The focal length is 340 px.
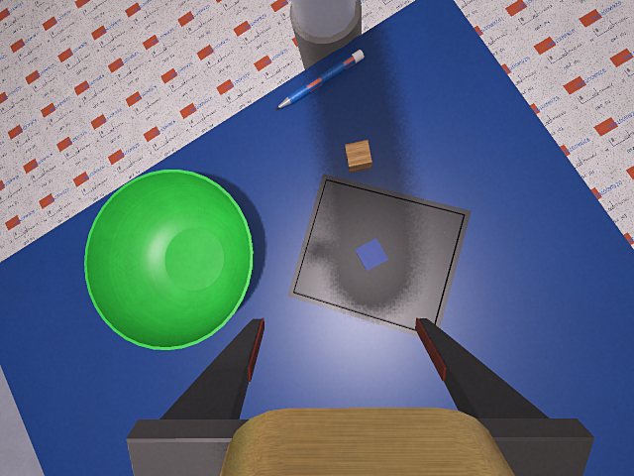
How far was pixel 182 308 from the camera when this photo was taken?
0.414 meters

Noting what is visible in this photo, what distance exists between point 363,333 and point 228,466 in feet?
1.144

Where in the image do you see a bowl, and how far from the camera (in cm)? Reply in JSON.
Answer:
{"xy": [168, 259], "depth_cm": 43.1}

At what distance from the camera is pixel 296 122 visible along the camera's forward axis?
0.429m

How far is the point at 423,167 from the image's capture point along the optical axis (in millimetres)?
403

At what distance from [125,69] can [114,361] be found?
128.4 centimetres

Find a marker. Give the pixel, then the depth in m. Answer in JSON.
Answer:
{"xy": [322, 78], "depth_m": 0.418}

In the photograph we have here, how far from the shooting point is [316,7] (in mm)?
362

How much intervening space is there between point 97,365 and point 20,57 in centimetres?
159.8

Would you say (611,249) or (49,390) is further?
(49,390)

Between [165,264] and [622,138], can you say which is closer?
[165,264]

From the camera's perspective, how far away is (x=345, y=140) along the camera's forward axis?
41.8 centimetres

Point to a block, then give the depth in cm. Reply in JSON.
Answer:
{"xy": [371, 254], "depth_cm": 37.2}

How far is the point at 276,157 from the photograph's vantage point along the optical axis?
42.8 cm

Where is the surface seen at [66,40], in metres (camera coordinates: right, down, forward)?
(-1.006, -0.795, 1.349)

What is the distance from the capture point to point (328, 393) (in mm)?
395

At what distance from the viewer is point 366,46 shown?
425 mm

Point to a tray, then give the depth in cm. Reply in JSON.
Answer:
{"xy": [404, 238], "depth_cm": 39.6}

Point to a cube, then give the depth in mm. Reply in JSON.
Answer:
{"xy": [359, 156], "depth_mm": 387}

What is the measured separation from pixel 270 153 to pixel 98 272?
247 millimetres

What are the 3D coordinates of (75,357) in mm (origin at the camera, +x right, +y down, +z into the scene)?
(-317, 157, 440)

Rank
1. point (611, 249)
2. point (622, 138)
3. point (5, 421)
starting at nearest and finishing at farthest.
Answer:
point (611, 249), point (5, 421), point (622, 138)
